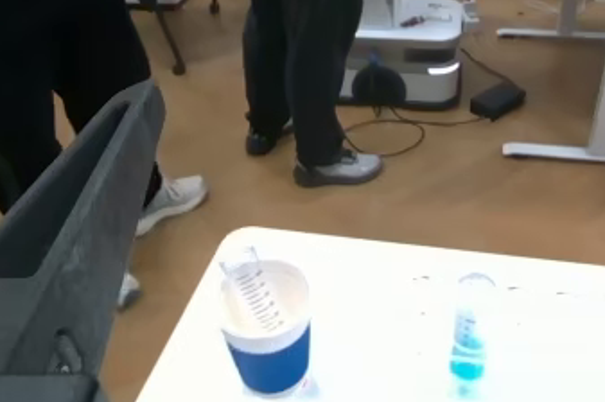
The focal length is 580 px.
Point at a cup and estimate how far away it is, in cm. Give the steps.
Pixel: (270, 347)
Opposite edges: (265, 261), (265, 393)
Size in the image = 393 − 261 = 132 px
True size ≈ 10.2 cm
Distance from the camera = focal length × true size / size in the image = 580 × 10.2 / 132 = 44.8 cm
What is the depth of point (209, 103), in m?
2.255
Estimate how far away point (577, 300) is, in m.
0.530
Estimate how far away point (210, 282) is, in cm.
56.9
